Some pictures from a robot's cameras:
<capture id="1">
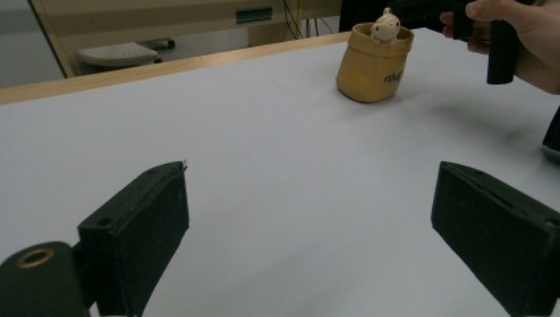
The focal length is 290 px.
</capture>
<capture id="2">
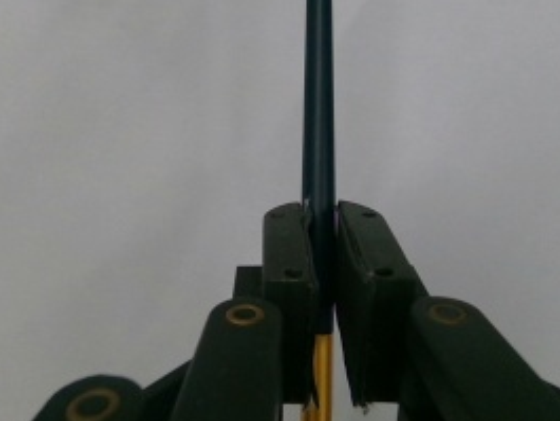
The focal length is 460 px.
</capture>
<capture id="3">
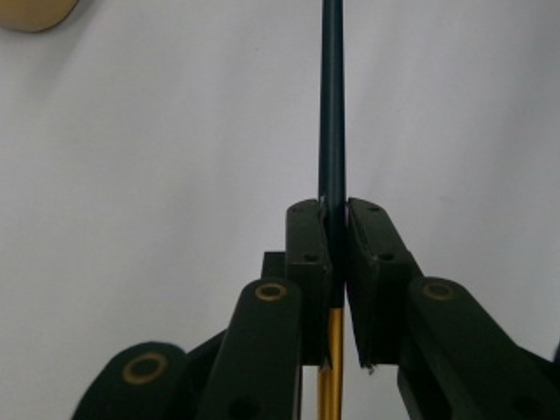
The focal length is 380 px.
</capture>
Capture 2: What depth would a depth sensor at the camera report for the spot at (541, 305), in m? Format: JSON {"estimate_m": 0.151}
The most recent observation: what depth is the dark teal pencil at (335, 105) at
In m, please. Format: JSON {"estimate_m": 0.090}
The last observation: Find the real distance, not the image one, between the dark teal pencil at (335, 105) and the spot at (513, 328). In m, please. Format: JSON {"estimate_m": 0.155}
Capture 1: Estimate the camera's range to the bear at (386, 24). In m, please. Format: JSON {"estimate_m": 0.296}
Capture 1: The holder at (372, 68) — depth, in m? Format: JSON {"estimate_m": 0.332}
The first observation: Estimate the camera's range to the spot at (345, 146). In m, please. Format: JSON {"estimate_m": 0.293}
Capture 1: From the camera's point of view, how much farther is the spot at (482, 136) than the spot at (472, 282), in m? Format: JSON {"estimate_m": 0.130}
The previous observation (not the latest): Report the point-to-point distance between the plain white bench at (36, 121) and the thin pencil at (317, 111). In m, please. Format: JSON {"estimate_m": 0.125}
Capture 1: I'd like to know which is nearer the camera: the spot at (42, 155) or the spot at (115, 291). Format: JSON {"estimate": "spot at (115, 291)"}
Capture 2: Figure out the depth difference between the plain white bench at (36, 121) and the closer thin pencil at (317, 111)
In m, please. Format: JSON {"estimate_m": 0.077}
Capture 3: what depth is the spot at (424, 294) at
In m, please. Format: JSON {"estimate_m": 0.069}
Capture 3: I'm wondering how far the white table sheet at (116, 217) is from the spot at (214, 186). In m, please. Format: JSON {"estimate_m": 0.053}
